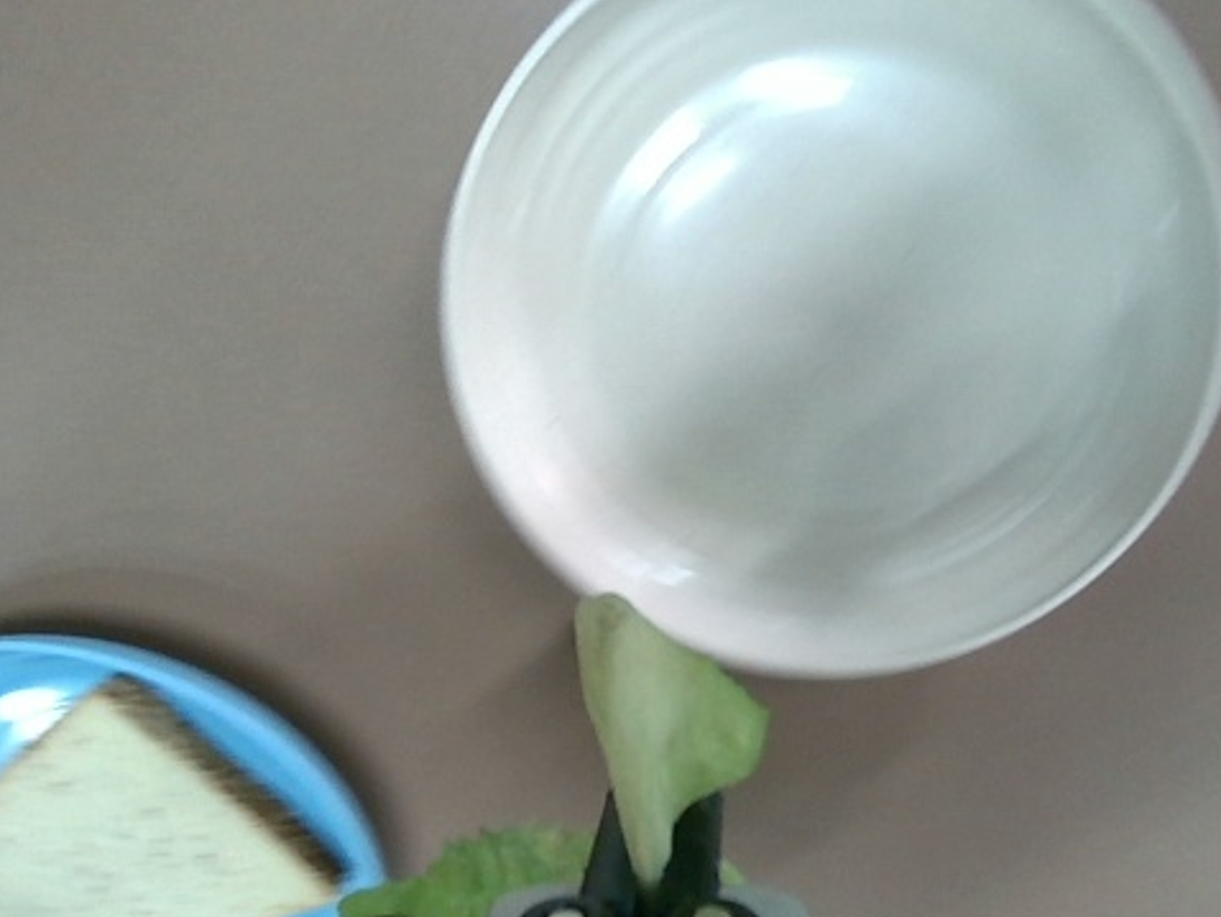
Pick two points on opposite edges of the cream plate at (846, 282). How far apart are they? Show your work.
Actual span ≈ 19.8 cm
Opposite edges: (499, 96), (1197, 453)
Span in the image = sqrt((1197 - 499)^2 + (453 - 96)^2) = 784 px
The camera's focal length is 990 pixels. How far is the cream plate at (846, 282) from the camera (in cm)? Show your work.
Distance = focal length * actual span / span in the image = 990 * 19.8 / 784 = 25.0 cm
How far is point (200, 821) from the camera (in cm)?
33.2
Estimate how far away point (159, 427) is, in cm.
29.7
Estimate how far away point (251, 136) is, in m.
0.26
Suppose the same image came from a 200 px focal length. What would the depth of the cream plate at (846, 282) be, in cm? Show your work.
Distance = focal length * actual span / span in the image = 200 * 19.8 / 784 = 5.1 cm
